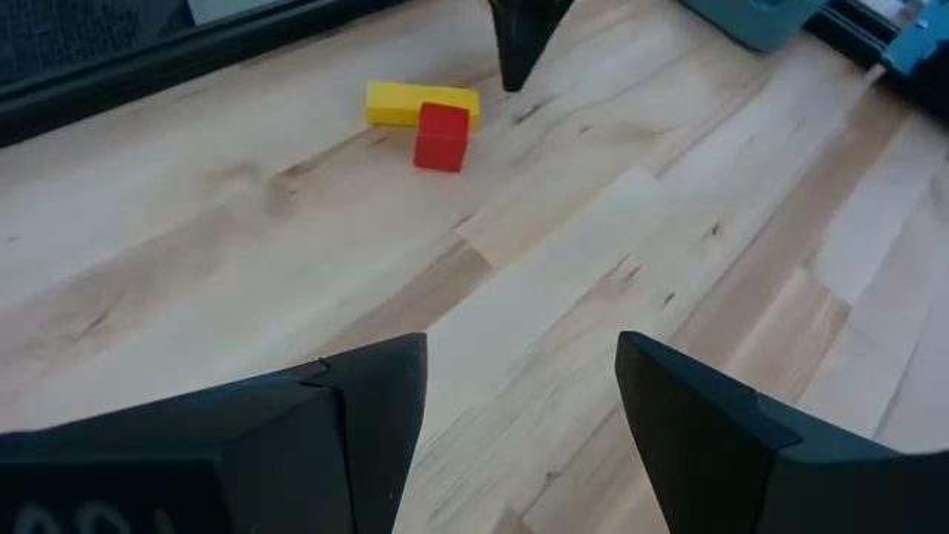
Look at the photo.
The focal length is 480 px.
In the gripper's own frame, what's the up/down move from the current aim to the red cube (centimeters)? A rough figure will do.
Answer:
Up by 3 cm
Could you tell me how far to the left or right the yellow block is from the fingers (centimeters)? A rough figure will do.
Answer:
Left by 7 cm
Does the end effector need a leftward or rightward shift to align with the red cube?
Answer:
Left
